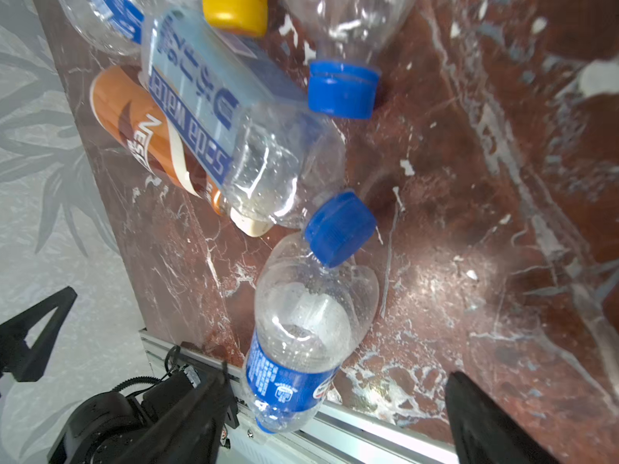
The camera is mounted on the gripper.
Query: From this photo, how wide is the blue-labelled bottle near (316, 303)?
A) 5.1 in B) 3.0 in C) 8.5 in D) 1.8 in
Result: D) 1.8 in
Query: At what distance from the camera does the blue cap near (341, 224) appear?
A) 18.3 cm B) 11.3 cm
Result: B) 11.3 cm
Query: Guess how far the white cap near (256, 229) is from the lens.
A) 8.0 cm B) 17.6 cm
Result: B) 17.6 cm
